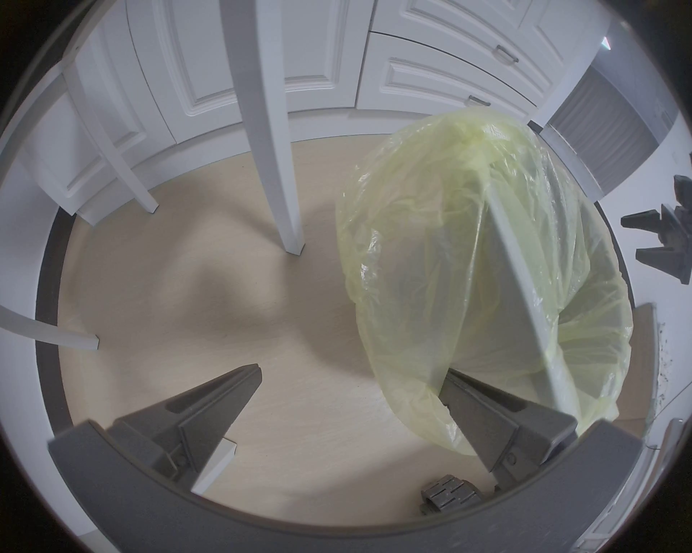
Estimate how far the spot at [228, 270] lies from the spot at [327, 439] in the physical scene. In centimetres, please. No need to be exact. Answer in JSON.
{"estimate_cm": 30}
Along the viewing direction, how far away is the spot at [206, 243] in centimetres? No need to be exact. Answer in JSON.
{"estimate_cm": 28}
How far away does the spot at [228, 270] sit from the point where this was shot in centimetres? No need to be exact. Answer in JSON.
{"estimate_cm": 27}
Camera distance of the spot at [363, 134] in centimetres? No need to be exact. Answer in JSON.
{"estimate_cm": 43}
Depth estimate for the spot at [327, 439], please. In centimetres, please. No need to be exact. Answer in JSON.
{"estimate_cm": 21}
